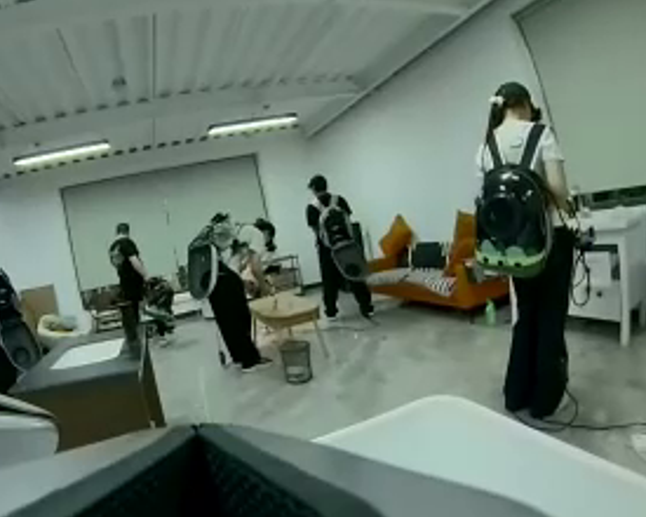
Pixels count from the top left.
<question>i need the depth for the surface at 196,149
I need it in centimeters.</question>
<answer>In camera coordinates, the surface at 196,149 has a depth of 457.3 centimeters.</answer>
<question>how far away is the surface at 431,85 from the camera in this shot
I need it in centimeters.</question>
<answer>From where the picture was taken, the surface at 431,85 is about 379.4 centimeters away.</answer>
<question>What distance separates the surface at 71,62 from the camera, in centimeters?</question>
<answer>Along the camera's viewing axis, the surface at 71,62 is 212.2 centimeters out.</answer>
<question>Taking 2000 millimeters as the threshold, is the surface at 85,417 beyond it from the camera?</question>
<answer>no</answer>
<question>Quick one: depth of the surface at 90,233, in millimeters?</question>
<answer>The surface at 90,233 lies at roughly 4046 millimeters from the camera.</answer>
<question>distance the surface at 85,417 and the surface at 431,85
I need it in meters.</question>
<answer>The surface at 85,417 and the surface at 431,85 are 4.225 meters apart.</answer>
